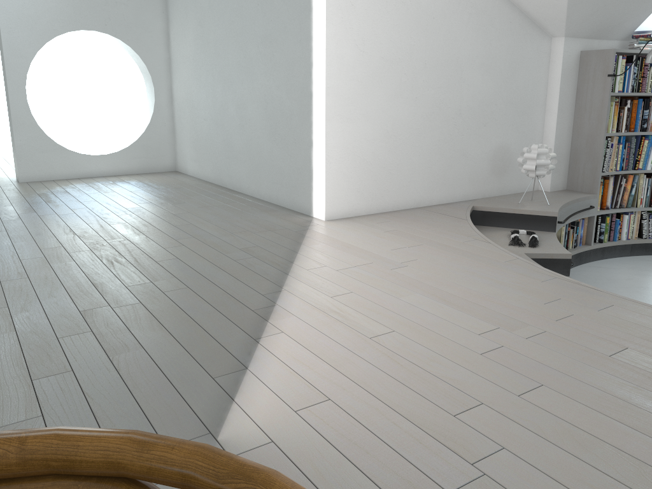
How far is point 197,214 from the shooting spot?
15.0ft

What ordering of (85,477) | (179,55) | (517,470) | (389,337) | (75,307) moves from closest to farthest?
(85,477), (517,470), (389,337), (75,307), (179,55)

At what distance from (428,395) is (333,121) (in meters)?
2.73

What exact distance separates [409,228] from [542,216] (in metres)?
1.36

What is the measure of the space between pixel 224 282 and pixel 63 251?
1.23m

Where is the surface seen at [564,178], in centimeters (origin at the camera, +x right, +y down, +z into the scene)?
(243, -50, 574)

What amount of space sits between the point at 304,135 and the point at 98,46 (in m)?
10.1

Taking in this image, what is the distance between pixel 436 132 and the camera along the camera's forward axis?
15.8 ft

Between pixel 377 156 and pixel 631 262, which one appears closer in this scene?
pixel 377 156

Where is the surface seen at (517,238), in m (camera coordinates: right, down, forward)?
(1.50, 0.09, 4.41)

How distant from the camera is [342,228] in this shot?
4107mm

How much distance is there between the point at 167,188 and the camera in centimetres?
575

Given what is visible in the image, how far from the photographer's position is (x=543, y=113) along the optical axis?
555 centimetres

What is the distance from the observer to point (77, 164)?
21.0 ft

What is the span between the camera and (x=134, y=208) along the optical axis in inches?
188

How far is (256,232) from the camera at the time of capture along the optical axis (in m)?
3.99

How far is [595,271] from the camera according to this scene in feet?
17.7

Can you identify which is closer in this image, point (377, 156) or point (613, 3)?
point (377, 156)

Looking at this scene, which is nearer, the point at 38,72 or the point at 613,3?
the point at 613,3

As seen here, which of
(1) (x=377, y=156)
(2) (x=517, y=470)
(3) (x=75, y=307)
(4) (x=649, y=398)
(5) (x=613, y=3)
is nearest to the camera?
(2) (x=517, y=470)

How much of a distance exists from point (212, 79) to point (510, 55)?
290 cm

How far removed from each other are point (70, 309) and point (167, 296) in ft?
1.41

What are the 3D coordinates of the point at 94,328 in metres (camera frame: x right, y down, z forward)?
(-0.97, 0.42, 2.36)
